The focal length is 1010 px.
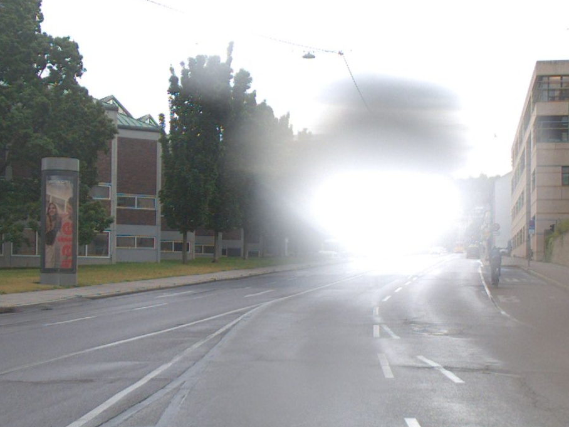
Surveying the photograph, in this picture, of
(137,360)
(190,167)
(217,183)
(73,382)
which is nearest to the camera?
(73,382)

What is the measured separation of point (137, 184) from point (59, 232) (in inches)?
1432

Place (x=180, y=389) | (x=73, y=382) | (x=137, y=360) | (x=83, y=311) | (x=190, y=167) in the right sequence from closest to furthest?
1. (x=180, y=389)
2. (x=73, y=382)
3. (x=137, y=360)
4. (x=83, y=311)
5. (x=190, y=167)

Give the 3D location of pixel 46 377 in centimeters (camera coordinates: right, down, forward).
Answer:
(-296, 194, 1250)

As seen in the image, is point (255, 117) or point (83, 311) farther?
point (255, 117)

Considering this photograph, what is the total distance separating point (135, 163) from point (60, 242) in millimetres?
36619

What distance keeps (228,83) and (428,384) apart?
229 ft

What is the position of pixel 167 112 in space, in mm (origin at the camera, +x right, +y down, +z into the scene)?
(-8139, -6650, 70281)

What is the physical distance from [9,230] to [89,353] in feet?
121

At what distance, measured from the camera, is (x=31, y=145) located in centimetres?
5079

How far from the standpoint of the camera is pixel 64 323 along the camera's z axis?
2219 centimetres

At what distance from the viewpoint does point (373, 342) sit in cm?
1661

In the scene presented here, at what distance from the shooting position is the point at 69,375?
12644 mm

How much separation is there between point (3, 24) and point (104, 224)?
11.3 meters

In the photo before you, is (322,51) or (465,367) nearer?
(465,367)

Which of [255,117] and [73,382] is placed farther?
[255,117]

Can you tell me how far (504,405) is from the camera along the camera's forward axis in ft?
32.9

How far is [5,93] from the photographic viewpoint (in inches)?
2072

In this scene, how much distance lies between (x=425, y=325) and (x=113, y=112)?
49287 millimetres

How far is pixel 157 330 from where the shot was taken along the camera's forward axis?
20.0 meters

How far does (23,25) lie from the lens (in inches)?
2143

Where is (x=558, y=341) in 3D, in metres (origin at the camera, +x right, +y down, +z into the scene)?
(4.63, 2.06, 17.08)

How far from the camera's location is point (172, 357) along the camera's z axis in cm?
1455
